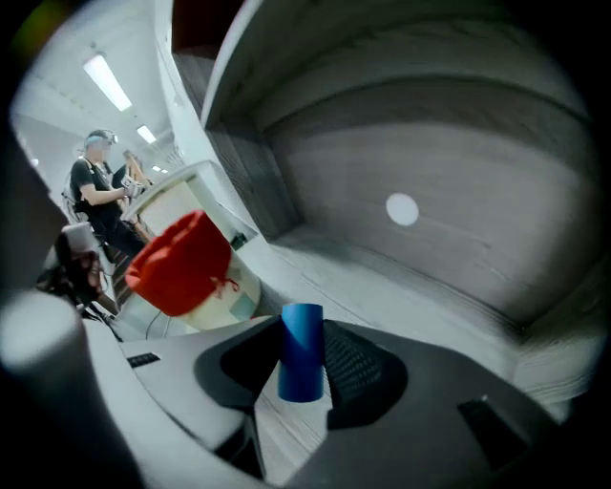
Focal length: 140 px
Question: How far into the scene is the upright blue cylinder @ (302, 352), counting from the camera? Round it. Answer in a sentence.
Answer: It's roughly 9 cm from the lens.

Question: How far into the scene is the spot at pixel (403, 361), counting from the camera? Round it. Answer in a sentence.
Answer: It's roughly 4 cm from the lens.

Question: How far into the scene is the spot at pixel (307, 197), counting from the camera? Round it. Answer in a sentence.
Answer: It's roughly 35 cm from the lens.

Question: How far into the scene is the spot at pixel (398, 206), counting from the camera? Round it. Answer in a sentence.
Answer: It's roughly 19 cm from the lens.

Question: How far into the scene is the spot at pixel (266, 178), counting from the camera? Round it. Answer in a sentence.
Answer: It's roughly 35 cm from the lens.

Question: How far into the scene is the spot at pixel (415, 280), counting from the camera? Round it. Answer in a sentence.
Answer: It's roughly 22 cm from the lens.

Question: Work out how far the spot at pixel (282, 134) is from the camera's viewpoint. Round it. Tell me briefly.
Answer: Looks like 26 cm.

